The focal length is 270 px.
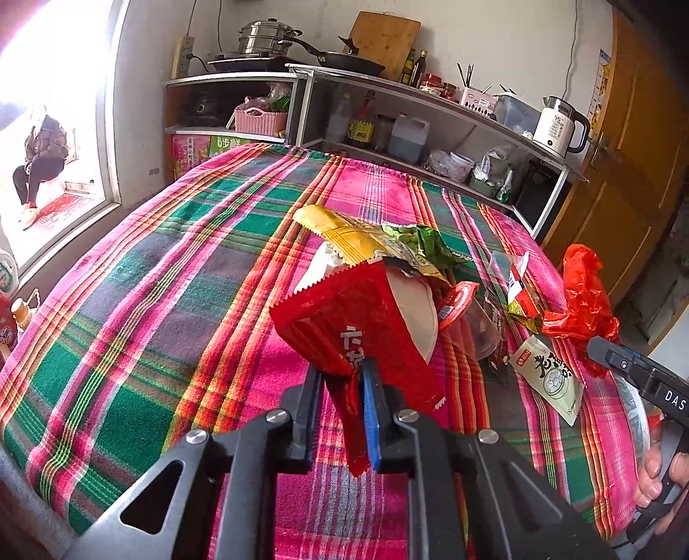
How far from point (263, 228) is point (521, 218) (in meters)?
1.173

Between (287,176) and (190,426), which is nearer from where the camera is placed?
(190,426)

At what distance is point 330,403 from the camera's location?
4.95 inches

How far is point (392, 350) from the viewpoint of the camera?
127 millimetres

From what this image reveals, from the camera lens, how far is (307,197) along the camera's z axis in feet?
0.945

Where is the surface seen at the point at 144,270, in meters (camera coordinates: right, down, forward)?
(-0.146, -0.019, 0.157)

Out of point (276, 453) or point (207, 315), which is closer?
point (276, 453)

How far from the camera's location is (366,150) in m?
1.077

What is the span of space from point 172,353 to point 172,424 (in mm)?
41

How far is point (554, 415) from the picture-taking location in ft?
0.450

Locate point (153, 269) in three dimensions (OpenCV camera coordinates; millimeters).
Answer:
(-139, -20, 161)

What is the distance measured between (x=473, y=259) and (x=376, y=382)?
0.779ft

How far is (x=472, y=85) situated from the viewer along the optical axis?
0.717m

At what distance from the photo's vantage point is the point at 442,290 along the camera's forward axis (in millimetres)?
172

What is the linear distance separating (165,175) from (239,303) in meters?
1.370

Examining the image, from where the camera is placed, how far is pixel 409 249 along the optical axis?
0.182 m

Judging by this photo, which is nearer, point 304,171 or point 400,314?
point 400,314

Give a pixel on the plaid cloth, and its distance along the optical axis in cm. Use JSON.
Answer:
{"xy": [151, 280], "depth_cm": 15.3}
